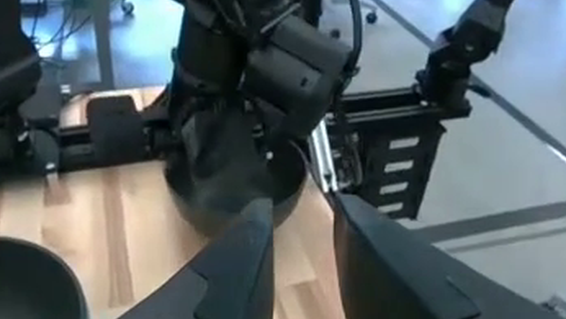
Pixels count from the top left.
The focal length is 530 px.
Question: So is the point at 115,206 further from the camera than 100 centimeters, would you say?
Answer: No

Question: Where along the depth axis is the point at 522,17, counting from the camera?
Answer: Approx. 357.2 centimeters

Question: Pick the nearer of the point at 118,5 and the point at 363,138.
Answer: The point at 363,138

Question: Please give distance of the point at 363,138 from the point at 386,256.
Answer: Approx. 69.4 centimeters

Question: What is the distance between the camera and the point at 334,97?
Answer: Approx. 38.7 centimeters

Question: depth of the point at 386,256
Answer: Approx. 7.9 centimeters

